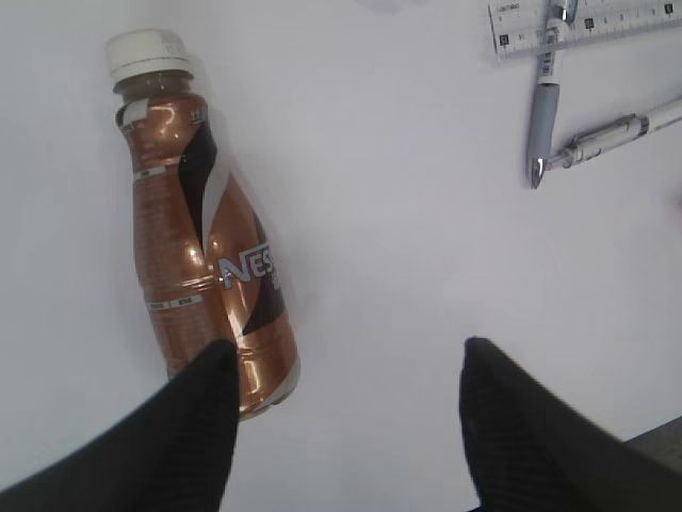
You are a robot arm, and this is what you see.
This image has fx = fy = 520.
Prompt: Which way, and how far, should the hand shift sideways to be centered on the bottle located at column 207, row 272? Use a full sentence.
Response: Compared with the fingertips, the bottle located at column 207, row 272 sits off to the side by 0.056 m left.

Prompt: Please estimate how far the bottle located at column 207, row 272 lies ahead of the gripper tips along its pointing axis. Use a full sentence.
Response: Along the tool axis, the bottle located at column 207, row 272 sits beyond the tool tip by 0.089 m.

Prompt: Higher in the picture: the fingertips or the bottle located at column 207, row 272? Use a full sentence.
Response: In the picture, the bottle located at column 207, row 272 appears higher than the fingertips.

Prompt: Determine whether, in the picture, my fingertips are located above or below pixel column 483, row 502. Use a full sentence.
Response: In the picture, the fingertips are above pixel column 483, row 502.

